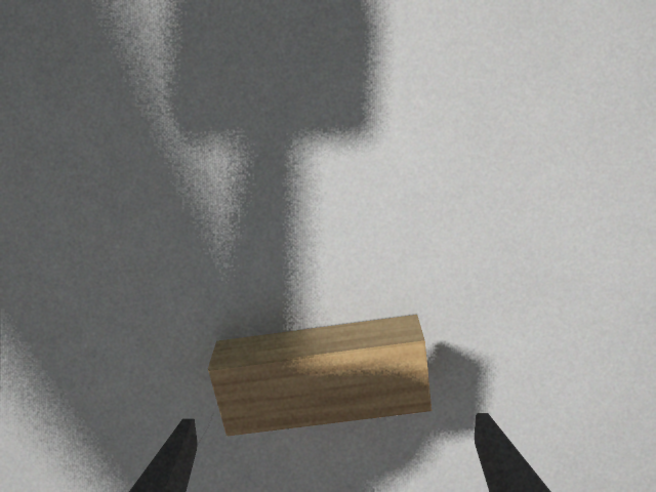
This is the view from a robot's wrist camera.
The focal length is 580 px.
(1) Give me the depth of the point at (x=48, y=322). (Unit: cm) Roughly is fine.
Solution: About 16 cm.
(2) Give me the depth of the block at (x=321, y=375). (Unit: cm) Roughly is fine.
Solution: About 15 cm.
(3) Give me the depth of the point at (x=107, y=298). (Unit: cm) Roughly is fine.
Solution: About 16 cm.
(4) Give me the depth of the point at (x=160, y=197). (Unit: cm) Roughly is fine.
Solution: About 15 cm.
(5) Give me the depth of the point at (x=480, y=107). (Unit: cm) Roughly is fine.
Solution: About 14 cm.
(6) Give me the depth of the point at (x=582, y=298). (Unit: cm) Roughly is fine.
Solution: About 16 cm.
